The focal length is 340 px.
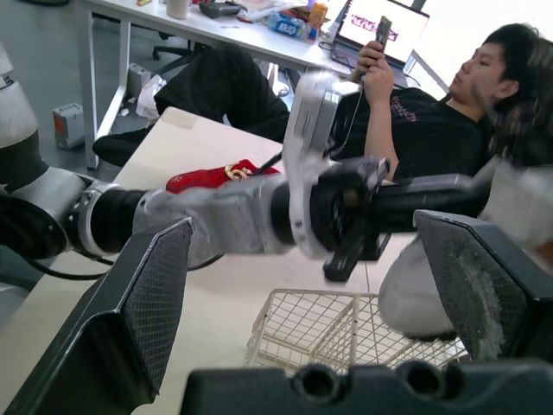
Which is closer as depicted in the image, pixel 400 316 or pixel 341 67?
pixel 400 316

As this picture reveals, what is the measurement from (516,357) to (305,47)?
1.337m

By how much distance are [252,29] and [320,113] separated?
119.0cm

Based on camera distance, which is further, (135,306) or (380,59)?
(380,59)

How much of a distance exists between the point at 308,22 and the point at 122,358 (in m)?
1.444

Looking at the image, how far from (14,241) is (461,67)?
1.086 m

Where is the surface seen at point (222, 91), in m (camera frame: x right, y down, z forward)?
(-0.166, -0.352, 1.034)

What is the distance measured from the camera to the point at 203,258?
27.3 centimetres

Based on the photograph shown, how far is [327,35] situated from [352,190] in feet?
4.527

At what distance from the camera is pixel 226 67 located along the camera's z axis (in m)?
1.031

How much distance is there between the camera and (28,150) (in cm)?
28.0

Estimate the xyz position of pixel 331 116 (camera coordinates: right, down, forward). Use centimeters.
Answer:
(3.0, -4.9, 18.3)

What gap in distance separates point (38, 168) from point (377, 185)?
284 mm

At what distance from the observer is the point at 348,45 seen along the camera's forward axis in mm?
1371

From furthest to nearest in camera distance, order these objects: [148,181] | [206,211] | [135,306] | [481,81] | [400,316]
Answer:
[481,81], [148,181], [206,211], [400,316], [135,306]

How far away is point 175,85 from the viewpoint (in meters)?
0.966

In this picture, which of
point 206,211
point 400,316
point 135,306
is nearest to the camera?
point 135,306

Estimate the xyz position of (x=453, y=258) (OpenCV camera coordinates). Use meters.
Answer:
(0.044, 0.013, 0.084)

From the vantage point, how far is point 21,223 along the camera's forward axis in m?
0.272

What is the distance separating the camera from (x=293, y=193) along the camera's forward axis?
20.6 cm

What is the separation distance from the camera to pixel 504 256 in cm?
6.8

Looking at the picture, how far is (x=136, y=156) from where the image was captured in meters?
0.537

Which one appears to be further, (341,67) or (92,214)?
(341,67)
